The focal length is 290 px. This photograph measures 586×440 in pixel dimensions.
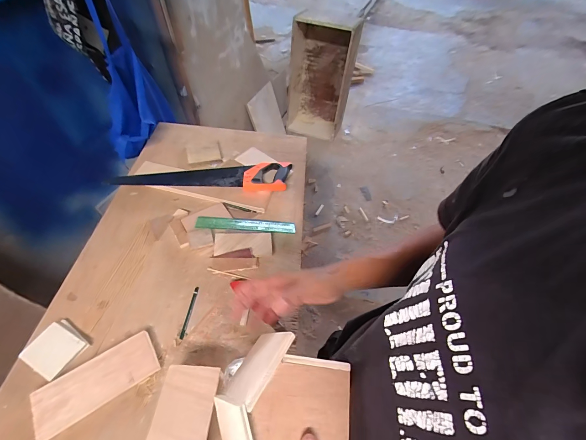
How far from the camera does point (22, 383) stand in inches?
19.97

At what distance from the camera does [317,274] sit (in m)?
0.400

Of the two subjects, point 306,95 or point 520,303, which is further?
point 306,95

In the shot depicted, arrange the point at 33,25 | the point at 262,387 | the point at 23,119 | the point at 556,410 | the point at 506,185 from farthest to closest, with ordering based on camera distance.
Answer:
1. the point at 23,119
2. the point at 33,25
3. the point at 262,387
4. the point at 506,185
5. the point at 556,410

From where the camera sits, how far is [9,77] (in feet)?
2.343

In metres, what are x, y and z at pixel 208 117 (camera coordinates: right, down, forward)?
(-0.487, -0.590, 1.654)

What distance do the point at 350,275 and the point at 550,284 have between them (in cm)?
24.6

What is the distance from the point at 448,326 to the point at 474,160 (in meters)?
2.194

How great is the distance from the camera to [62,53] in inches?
30.17

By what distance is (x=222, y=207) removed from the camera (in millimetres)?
784

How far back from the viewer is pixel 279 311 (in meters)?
0.336

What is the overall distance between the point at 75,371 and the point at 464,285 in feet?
2.098

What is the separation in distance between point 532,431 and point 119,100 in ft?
3.234

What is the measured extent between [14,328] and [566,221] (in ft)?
3.621

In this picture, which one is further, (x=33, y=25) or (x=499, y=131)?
(x=499, y=131)

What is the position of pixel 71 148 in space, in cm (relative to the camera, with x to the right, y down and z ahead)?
(-69.8, -22.7, 90.3)

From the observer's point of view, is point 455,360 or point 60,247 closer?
point 455,360

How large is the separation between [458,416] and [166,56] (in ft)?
4.338

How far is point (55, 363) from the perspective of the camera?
52.5 centimetres

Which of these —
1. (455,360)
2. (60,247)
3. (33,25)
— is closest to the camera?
(455,360)

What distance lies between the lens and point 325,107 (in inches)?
89.92

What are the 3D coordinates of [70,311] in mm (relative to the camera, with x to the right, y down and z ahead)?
(-465, 191, 598)

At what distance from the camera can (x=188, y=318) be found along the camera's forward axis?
0.610 meters
